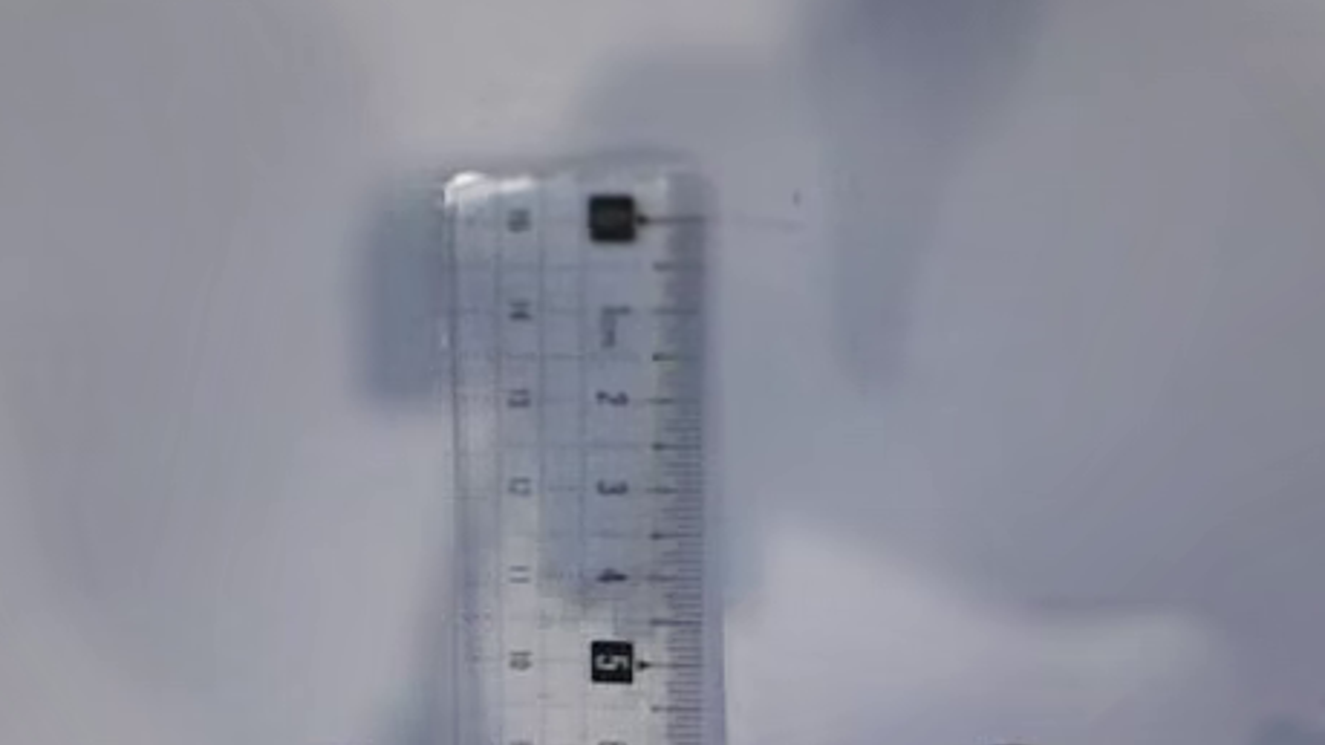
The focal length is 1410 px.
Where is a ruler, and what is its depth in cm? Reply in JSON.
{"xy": [573, 264], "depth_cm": 15.9}
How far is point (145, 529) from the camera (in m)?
0.172
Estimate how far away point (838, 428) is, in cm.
16.0
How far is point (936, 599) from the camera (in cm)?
16.2
